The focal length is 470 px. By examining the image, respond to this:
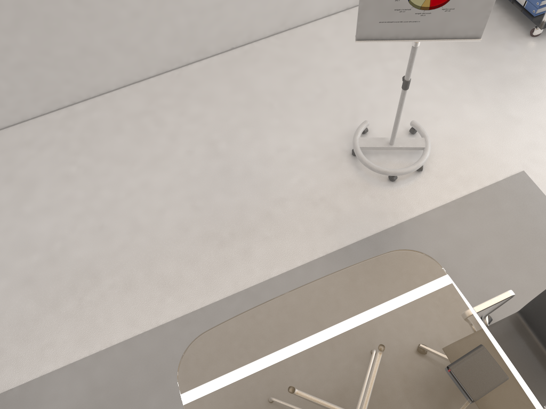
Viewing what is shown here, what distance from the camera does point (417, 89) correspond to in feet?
12.3

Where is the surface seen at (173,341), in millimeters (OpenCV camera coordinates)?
(-605, 831, 2862)

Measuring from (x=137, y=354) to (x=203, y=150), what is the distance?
1539 mm

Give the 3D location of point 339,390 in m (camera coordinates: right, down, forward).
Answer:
(0.28, 0.78, 1.99)

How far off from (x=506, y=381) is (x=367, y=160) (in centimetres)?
173

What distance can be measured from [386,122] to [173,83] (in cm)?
179

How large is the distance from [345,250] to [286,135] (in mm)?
1042

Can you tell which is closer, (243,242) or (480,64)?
(243,242)

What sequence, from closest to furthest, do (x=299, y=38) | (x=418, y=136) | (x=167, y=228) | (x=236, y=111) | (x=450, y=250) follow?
(x=450, y=250) → (x=167, y=228) → (x=418, y=136) → (x=236, y=111) → (x=299, y=38)

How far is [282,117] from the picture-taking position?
12.1 feet

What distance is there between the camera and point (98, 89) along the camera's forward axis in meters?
3.91

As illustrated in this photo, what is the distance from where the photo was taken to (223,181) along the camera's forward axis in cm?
343

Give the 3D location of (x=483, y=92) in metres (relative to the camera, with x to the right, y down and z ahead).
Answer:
(1.64, -0.87, 3.68)

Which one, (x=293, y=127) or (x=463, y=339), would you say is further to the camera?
(x=293, y=127)

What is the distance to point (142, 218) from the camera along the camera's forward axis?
10.9 feet

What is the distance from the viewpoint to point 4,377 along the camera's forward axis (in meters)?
2.83

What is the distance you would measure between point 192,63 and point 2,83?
1464 mm

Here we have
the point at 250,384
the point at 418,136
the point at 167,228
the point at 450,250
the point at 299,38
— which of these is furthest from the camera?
the point at 299,38

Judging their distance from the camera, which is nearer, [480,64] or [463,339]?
[463,339]

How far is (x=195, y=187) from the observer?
3.42 m

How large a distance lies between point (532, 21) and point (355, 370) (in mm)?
3371

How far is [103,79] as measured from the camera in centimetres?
385

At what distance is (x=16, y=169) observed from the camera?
362 cm
